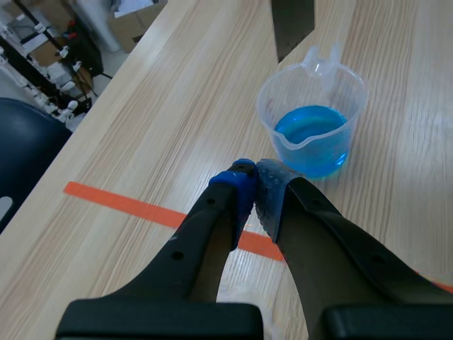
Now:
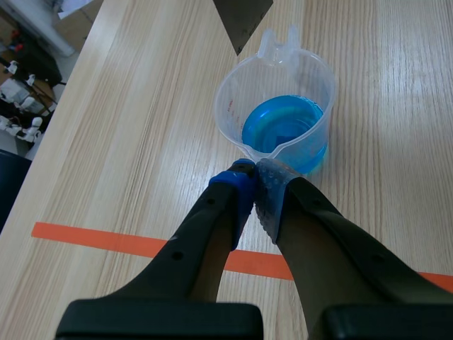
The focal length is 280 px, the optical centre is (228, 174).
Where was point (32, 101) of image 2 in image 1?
[72, 86]
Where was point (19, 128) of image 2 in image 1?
[55, 107]
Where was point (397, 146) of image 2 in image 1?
[411, 166]
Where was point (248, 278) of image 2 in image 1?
[256, 259]
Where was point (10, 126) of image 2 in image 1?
[48, 104]
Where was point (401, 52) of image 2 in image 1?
[428, 88]
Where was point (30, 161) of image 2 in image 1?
[71, 131]
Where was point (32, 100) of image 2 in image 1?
[73, 85]
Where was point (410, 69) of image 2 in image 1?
[434, 103]
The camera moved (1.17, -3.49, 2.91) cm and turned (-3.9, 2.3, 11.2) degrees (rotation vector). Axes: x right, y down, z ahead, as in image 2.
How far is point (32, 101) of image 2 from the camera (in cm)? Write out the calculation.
Match in image 1: (72, 86)
Lens distortion: small
Corrected for the turn = (72, 86) rotated by (3.9, -2.3, -11.2) degrees = (37, 97)
Parallax in x = 37 - 32 = 5 px, too small to triangulate
Depth ≈ 167.7 cm
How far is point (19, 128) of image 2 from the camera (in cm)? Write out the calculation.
Match in image 1: (55, 107)
Lens distortion: small
Corrected for the turn = (55, 107) rotated by (3.9, -2.3, -11.2) degrees = (24, 122)
Parallax in y = 122 - 128 = -6 px, too small to triangulate
Depth ≈ 155.8 cm
